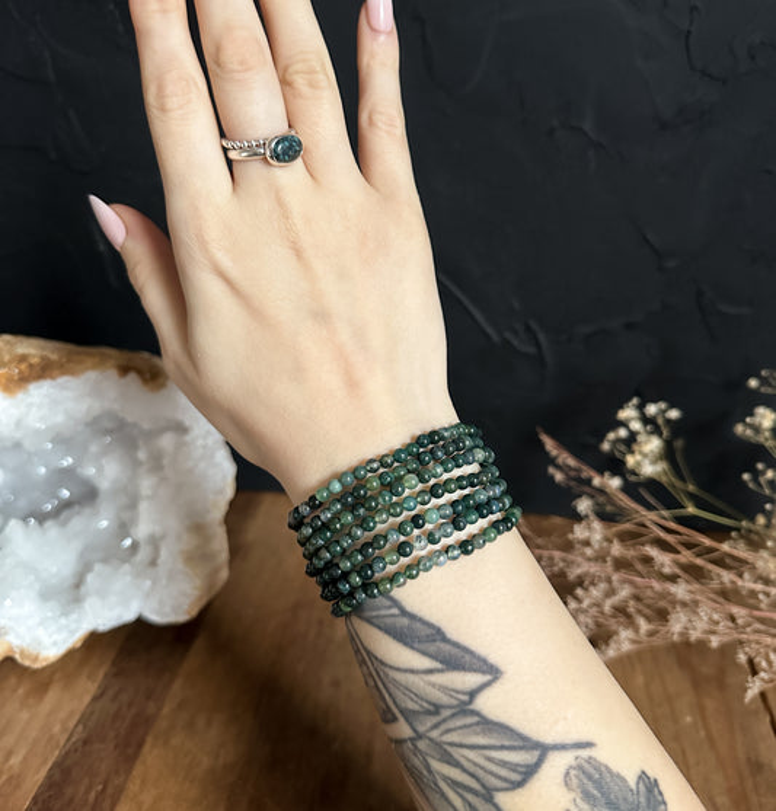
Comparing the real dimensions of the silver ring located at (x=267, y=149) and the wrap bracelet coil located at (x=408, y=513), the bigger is the wrap bracelet coil.
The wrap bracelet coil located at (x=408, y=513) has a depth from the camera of 14.4 inches.
